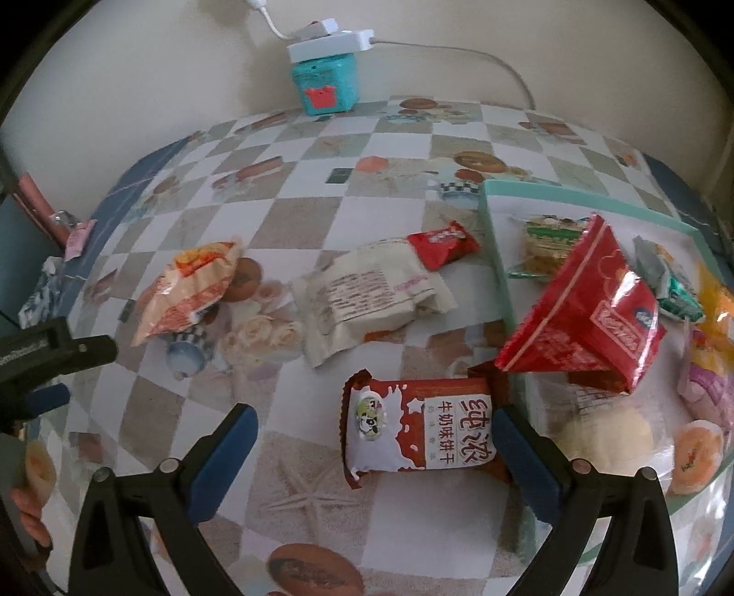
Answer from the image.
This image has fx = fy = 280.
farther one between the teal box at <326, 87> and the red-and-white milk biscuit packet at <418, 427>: The teal box
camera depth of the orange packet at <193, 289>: 16 centimetres
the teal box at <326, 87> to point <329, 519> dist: 45 centimetres
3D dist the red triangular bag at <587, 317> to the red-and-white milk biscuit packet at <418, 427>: 8 centimetres
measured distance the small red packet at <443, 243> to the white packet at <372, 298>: 6 centimetres
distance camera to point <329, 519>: 12 centimetres
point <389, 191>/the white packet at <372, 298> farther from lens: Point <389, 191>
